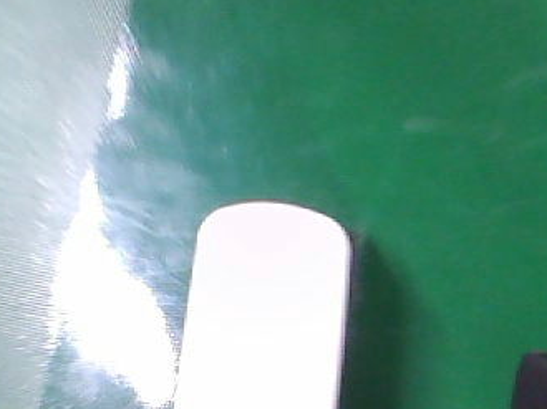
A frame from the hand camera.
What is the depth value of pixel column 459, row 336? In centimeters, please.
24.9 cm

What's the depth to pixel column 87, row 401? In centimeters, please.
25.6 cm

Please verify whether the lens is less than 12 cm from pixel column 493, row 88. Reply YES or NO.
NO

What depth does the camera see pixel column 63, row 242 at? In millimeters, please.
269 mm

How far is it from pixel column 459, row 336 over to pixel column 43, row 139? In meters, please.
0.150 m

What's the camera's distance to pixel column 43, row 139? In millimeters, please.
278 mm

